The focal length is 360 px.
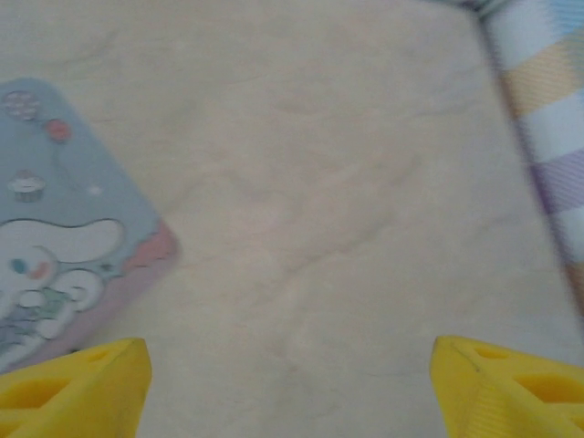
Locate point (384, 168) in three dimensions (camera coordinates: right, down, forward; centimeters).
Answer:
(11.2, -5.9, 40.9)

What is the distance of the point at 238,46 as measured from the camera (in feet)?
1.158

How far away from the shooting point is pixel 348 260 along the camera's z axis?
35.3 cm

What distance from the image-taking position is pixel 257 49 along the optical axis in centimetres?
36.3

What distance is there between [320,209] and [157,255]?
0.619 feet

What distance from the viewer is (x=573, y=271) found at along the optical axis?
1.945 ft

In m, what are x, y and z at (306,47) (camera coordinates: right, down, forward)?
(0.021, -0.192, 0.397)

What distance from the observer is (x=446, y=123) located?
0.489 metres

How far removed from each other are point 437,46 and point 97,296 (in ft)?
1.821

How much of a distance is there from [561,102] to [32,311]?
2.411 feet

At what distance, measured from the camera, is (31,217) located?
0.571ft

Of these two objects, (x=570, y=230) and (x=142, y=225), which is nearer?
(x=142, y=225)

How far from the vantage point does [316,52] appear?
402 mm

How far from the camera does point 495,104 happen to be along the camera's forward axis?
0.565m

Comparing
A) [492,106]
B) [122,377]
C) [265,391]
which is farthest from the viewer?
[492,106]

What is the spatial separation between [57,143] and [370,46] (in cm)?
39.0

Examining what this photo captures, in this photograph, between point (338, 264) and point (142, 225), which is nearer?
point (142, 225)

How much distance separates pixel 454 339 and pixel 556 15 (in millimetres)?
711

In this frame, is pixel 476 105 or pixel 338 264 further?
pixel 476 105

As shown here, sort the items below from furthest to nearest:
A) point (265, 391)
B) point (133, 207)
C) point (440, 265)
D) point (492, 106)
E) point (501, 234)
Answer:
1. point (492, 106)
2. point (501, 234)
3. point (440, 265)
4. point (265, 391)
5. point (133, 207)

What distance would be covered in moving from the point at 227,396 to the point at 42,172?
19.8 cm

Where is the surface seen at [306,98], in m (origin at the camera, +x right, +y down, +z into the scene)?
(0.020, -0.129, 0.379)

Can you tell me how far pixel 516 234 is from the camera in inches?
19.79
